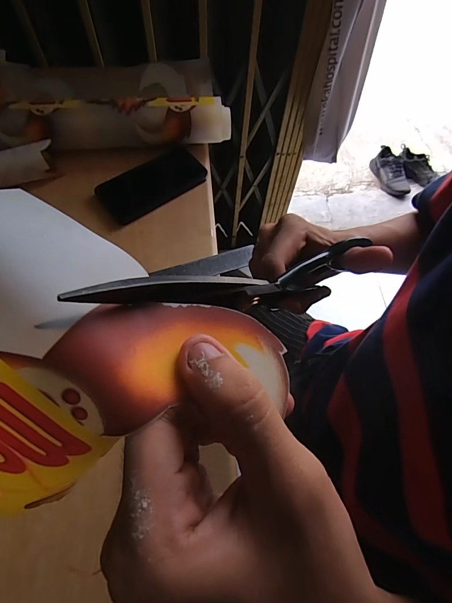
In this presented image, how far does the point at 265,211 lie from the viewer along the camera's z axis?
1.180m

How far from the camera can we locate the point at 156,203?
48.6cm

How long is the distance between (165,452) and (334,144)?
81.3 centimetres

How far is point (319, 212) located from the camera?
1.465 metres

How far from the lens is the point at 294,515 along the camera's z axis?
9.6 centimetres

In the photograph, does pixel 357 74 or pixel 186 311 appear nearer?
pixel 186 311

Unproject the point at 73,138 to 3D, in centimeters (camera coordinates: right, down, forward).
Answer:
(-22.0, -23.6, 49.0)

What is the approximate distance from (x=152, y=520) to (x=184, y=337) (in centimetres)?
5.5

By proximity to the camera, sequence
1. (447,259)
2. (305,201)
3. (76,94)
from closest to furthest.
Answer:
(447,259) → (76,94) → (305,201)

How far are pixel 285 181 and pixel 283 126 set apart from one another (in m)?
0.193

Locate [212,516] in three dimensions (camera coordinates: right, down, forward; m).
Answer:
(-0.004, 0.063, 0.099)

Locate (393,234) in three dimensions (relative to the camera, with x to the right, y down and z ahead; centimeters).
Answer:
(17.5, -7.0, 35.4)

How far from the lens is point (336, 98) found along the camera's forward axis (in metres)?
0.682

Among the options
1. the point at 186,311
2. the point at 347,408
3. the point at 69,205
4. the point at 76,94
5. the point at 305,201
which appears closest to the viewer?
the point at 186,311

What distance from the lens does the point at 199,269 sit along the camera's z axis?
1.450ft

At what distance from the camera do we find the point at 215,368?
108 millimetres

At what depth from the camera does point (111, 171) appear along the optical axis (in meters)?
0.506

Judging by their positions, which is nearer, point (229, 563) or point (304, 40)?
point (229, 563)

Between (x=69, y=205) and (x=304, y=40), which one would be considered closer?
(x=69, y=205)

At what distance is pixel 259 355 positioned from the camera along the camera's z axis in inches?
4.97

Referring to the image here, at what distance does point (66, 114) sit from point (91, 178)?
0.089 metres

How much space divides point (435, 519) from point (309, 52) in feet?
2.857

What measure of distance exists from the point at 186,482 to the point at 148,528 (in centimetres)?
1.5
